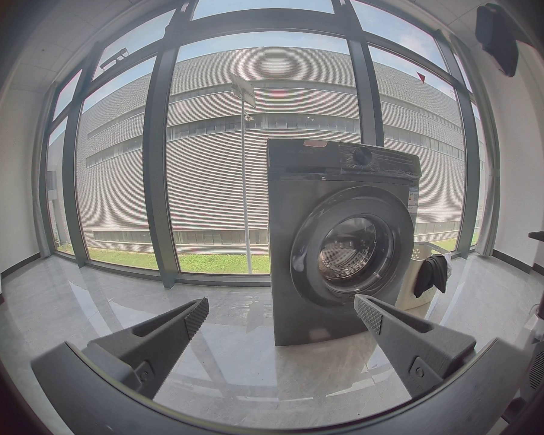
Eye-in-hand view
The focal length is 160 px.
How far does point column 214, row 237 lie from the point of view of this shot? Round it. Answer: Around 111 cm.
At what distance from the camera does point column 343, row 339 appear? Round it. Answer: Close to 59 cm.
Of point column 203, row 155 and point column 229, row 270, which has the smaller depth? Answer: Point column 203, row 155.
